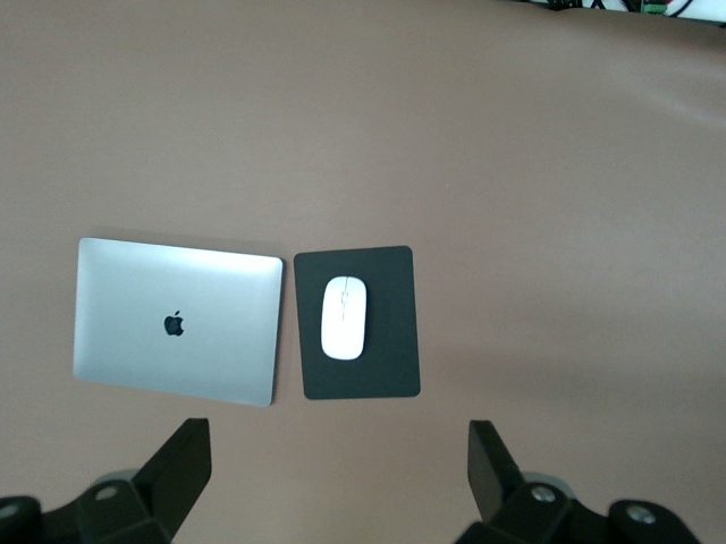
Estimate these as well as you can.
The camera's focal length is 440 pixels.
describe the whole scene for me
A closed silver laptop lies on a plain beige surface, with a white mouse on a dark pad just to its right. Two black gripper fingers come in from the bottom corners, and some cables and a bit of green hardware show at the top right edge.
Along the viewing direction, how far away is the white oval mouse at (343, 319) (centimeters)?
Its depth is about 59.0 cm.
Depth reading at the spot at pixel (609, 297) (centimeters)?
It's about 57.8 cm away.
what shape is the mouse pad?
It's a rectangle with rounded corners.
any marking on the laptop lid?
Yes, there's a dark Apple logo near the middle of the lid.
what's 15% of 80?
12
